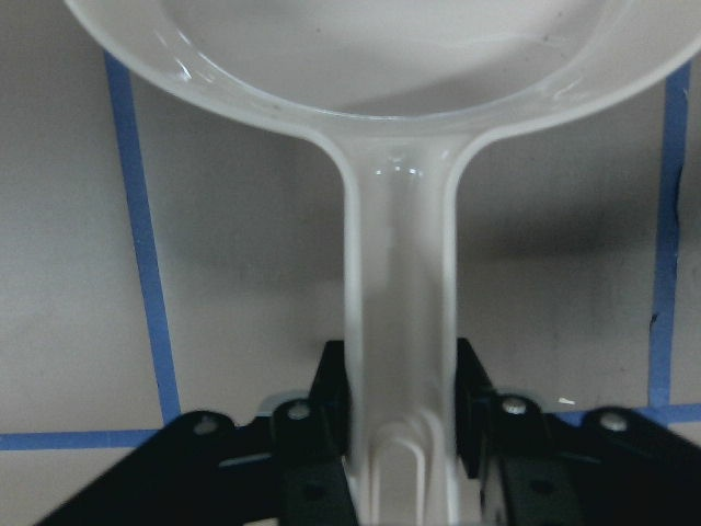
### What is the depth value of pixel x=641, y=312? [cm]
Pixel x=641, y=312 sits about 22.9 centimeters away.

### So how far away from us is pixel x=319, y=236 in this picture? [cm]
Depth: 23.0 centimeters.

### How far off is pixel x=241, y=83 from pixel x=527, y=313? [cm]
My estimate is 15.6 centimeters.

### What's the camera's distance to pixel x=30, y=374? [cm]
Maybe 24.2 centimeters.

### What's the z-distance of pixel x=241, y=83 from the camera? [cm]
Depth: 18.0 centimeters.

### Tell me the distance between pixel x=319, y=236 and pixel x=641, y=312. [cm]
~15.0 centimeters

